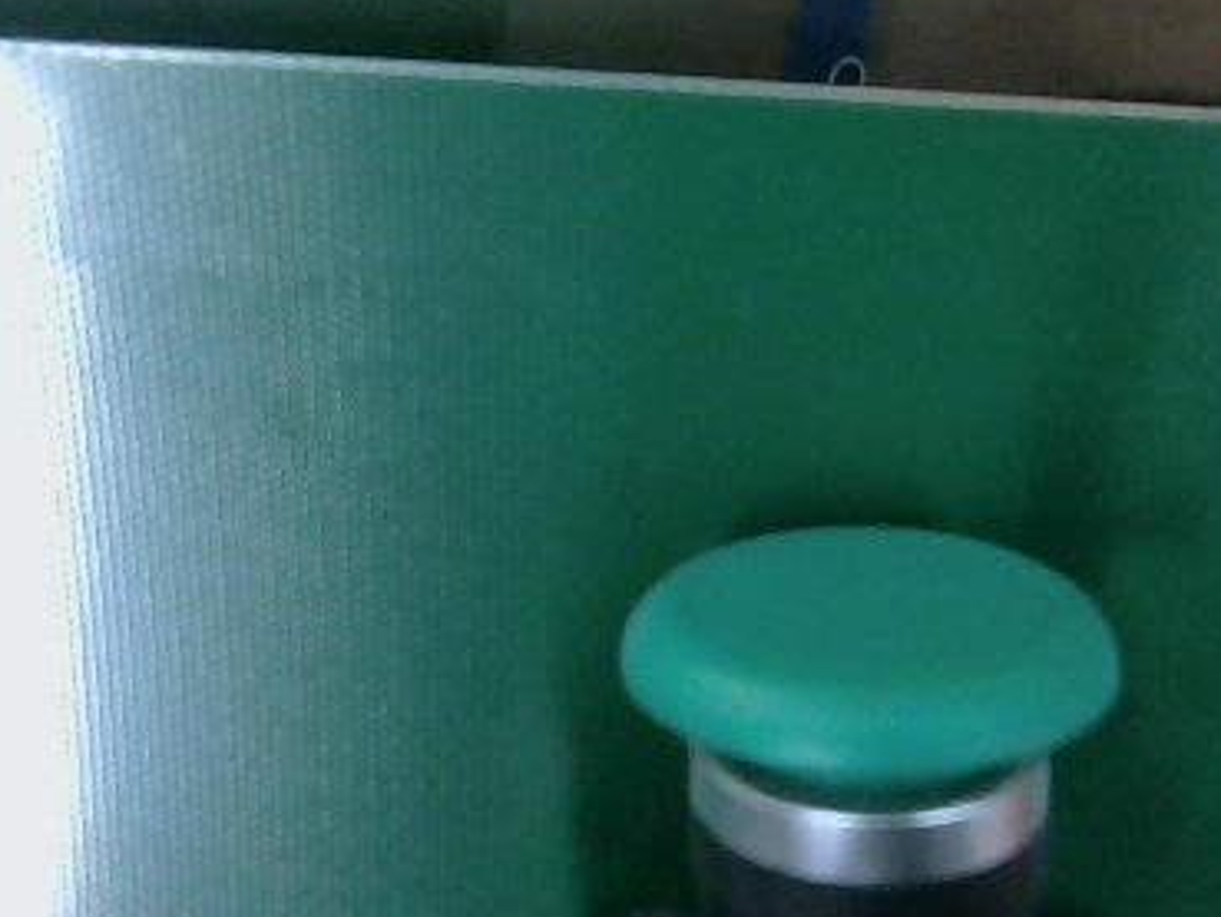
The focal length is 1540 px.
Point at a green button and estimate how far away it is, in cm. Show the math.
Location: (858, 660)
Opposite edges: (623, 660), (1116, 660)
Apparent size = 1116 − 623 = 493 px
True size ≈ 4.0 cm
Distance = focal length × true size / apparent size = 1540 × 4.0 / 493 = 12.5 cm
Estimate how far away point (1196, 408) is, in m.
0.136
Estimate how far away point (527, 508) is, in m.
0.137
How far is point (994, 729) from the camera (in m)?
0.117
